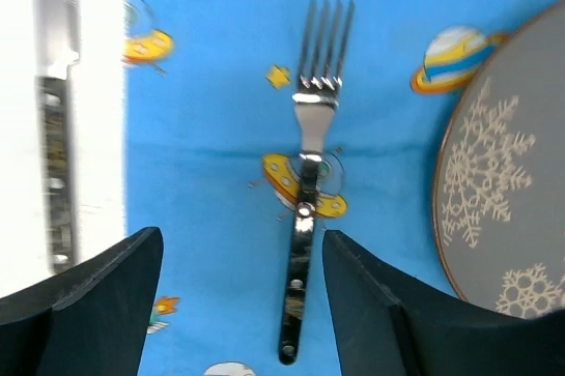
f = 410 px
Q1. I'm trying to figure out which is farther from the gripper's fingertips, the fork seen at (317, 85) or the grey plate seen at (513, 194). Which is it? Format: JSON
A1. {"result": "grey plate"}

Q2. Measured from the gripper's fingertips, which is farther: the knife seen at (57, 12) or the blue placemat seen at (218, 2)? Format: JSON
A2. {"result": "knife"}

